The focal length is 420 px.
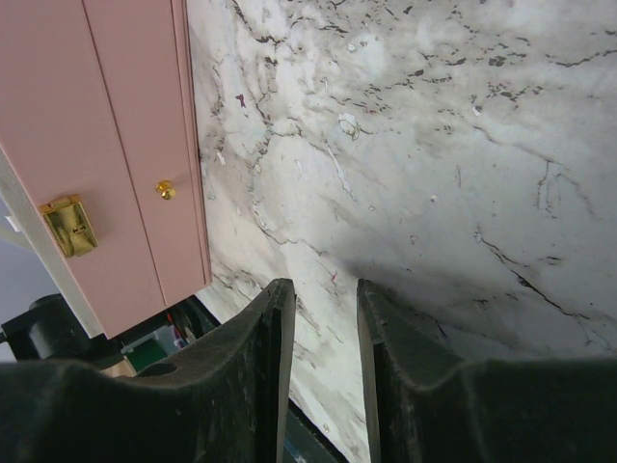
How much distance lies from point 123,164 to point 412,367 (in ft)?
0.574

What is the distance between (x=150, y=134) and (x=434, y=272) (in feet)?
0.482

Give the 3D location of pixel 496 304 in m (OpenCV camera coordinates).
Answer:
(0.048, 0.019, 0.104)

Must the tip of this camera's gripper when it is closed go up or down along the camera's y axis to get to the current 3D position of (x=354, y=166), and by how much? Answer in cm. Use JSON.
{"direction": "up", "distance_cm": 3.9}

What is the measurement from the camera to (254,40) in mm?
141

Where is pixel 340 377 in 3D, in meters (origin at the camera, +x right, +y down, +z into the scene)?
(0.016, 0.072, 0.205)

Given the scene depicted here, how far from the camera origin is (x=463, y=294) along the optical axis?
112 millimetres

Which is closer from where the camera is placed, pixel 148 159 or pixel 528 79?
pixel 528 79

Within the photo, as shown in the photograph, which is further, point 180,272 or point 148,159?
point 180,272

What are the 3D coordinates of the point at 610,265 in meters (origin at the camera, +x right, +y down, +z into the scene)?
(0.058, 0.007, 0.076)

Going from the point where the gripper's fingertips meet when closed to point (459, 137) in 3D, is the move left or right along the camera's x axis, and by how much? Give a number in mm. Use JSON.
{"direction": "right", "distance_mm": 28}

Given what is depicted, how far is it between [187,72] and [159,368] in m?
0.152

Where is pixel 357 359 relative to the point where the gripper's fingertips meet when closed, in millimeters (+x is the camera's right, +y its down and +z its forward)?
(15, 36, 33)

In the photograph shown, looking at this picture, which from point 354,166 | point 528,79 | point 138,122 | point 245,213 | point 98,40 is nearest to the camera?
point 528,79

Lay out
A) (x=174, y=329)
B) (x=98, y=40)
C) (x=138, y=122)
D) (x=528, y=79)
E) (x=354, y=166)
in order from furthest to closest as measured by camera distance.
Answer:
(x=174, y=329) > (x=138, y=122) > (x=98, y=40) > (x=354, y=166) > (x=528, y=79)

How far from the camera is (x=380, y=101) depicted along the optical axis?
0.107 metres

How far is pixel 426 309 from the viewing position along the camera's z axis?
12.8 centimetres

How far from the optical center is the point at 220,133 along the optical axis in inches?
7.68

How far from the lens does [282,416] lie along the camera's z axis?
120 mm

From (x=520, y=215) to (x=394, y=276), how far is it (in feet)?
0.174

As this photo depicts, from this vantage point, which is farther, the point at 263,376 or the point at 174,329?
the point at 174,329

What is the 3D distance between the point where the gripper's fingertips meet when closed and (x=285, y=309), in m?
0.029

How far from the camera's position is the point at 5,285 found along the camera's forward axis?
673 millimetres

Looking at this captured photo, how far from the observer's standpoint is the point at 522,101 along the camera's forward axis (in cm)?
7.7

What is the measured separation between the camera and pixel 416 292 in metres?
0.128

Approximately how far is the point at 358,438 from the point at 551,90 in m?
0.204

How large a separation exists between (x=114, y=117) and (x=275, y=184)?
0.074m
